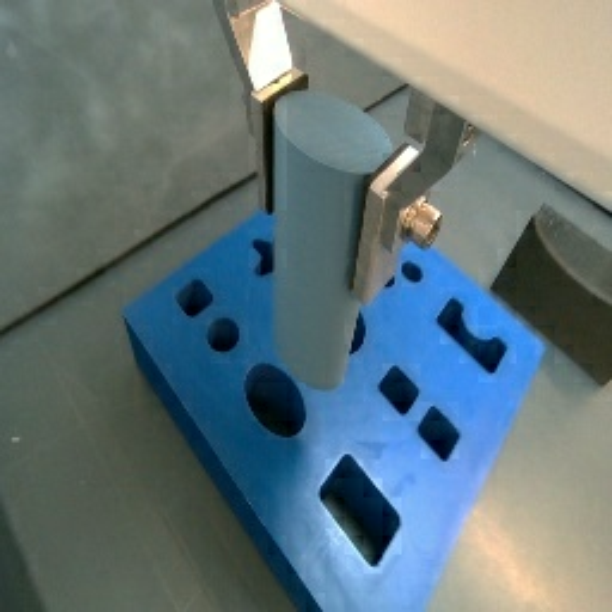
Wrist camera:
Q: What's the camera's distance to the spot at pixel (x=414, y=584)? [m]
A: Around 0.201 meters
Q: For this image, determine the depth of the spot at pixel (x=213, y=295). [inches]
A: Around 11.0 inches
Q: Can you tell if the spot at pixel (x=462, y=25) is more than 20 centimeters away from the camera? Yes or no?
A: No
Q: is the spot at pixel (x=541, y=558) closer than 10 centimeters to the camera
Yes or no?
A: No
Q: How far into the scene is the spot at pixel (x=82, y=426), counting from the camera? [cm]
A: Around 26.9 centimeters
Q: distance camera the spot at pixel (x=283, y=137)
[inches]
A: Around 4.8 inches
